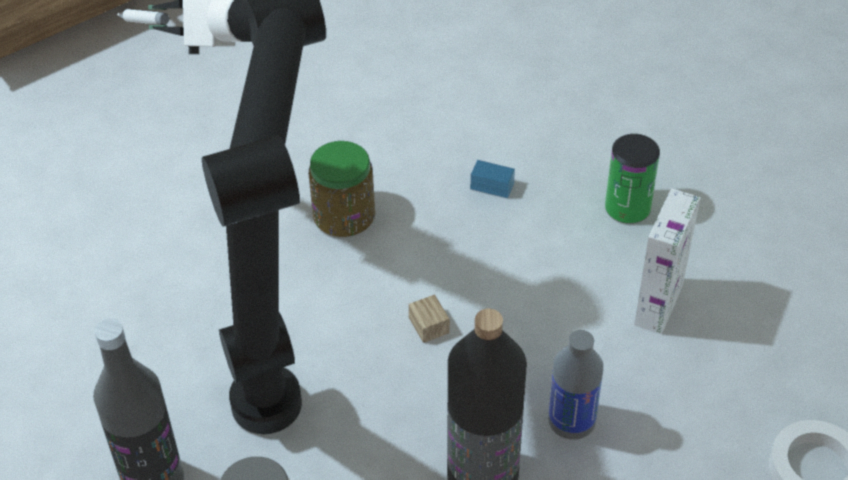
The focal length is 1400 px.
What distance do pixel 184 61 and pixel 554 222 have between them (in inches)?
26.32

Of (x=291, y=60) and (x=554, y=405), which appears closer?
(x=291, y=60)

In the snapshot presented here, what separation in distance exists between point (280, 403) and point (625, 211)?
56.7 centimetres

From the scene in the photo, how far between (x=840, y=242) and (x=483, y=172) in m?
0.512

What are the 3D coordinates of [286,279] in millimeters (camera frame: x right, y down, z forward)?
(-190, 55, 1927)

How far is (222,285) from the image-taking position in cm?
192.1

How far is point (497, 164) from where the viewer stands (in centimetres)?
202.0

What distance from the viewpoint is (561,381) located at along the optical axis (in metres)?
1.671

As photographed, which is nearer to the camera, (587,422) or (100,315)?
(587,422)

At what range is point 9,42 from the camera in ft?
7.264

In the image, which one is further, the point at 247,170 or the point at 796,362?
the point at 796,362

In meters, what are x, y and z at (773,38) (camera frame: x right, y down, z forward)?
(0.563, -0.324, 2.247)

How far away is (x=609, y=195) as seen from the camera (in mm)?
1968

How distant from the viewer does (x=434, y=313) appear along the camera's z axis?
1844 millimetres

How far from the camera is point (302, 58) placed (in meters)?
2.229

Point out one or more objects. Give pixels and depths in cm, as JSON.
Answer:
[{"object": "can", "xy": [632, 178], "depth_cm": 191.3}, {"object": "bottle", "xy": [485, 402], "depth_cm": 152.2}]

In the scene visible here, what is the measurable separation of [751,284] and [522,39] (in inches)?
23.25

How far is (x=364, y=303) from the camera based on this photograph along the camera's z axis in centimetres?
189.7
